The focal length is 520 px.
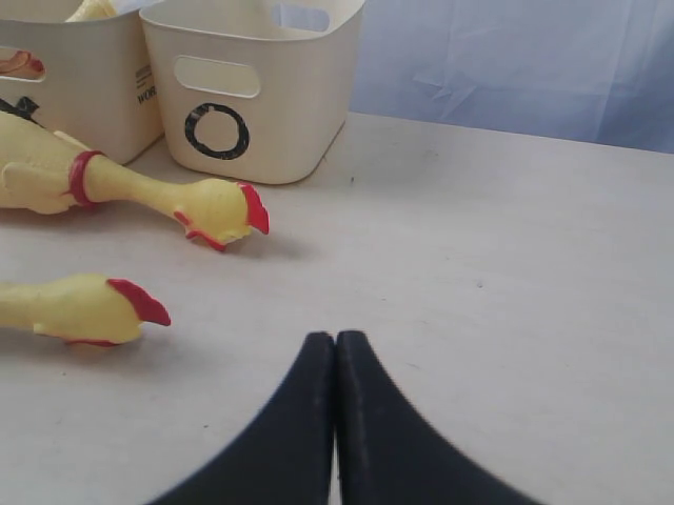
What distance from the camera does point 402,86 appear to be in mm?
785

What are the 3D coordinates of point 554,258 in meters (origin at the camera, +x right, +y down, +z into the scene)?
(0.187, 0.024, 0.447)

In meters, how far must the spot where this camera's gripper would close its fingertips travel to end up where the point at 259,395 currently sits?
0.21

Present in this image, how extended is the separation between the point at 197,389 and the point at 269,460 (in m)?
0.27

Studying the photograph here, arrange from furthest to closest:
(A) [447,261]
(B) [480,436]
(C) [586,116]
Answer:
(C) [586,116], (A) [447,261], (B) [480,436]

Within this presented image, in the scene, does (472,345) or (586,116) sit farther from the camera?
(586,116)

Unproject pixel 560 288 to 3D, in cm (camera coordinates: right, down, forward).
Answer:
(17.8, 4.6, 41.5)

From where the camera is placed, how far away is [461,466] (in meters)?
0.07

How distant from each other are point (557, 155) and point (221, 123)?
38.9cm

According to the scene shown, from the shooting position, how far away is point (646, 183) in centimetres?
56.8

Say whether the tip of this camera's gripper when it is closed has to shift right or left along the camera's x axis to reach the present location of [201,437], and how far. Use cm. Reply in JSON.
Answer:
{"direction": "left", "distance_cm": 7.5}

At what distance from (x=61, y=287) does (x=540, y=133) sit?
67.8cm

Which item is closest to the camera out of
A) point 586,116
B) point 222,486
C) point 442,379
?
point 222,486

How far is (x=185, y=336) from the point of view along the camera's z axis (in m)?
0.35

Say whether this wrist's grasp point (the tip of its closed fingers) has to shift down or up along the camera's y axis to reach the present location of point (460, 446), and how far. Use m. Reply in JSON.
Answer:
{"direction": "down", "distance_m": 0.091}

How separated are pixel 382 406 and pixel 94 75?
460 millimetres

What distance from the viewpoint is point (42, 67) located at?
453 mm

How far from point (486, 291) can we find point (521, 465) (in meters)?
0.14

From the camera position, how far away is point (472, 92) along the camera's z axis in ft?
2.50

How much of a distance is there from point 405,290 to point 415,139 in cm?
27.8

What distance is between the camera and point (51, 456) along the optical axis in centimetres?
27.9

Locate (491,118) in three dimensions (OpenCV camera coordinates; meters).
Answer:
(0.231, -0.167, 0.777)

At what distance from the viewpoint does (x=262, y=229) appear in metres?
0.41

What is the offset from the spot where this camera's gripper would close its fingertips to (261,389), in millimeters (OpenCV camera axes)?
(-45, 66, 199)

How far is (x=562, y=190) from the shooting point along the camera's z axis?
0.54 meters

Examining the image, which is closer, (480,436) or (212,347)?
(480,436)

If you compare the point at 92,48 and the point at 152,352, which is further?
the point at 92,48
